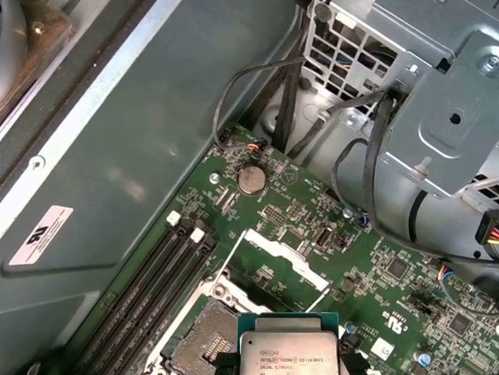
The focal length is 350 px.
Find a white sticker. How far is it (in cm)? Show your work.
Position in the image: (41, 236)
Endpoints: (20, 264), (64, 207)
Size in pixels = sqrt((64 - 20)^2 + (264 - 207)^2) = 72 px
Actual size: about 3.0 cm
Distance from the camera = focal length * actual size / size in pixels = 350 * 3.0 / 72 = 14.6 cm
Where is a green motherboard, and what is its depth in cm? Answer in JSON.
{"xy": [382, 291], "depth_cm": 24.9}
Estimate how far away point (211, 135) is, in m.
0.254
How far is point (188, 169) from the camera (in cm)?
25.2
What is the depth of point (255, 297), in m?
0.250
